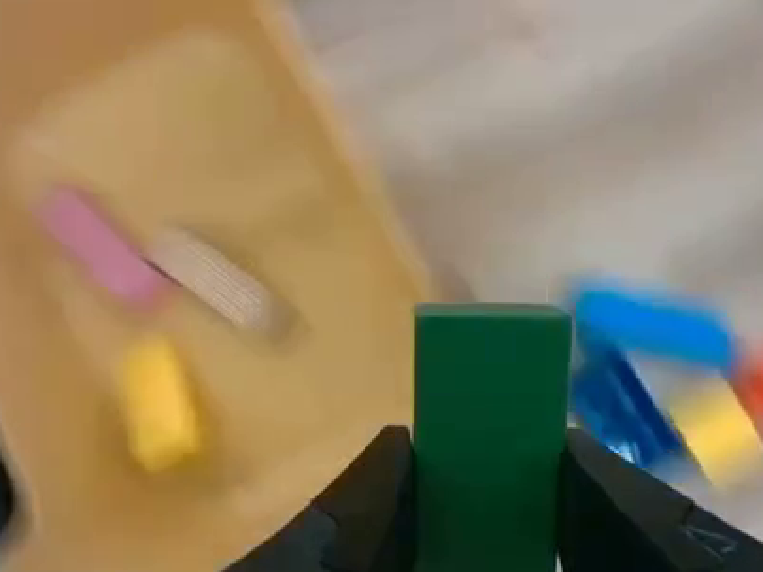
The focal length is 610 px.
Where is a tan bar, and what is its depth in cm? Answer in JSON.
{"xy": [214, 284], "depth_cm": 31.1}
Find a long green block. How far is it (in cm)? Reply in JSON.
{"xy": [486, 454], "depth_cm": 9.1}
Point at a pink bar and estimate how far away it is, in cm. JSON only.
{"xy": [99, 246], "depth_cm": 31.5}
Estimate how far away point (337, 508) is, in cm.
7.4
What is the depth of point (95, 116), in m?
0.33
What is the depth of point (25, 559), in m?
0.22
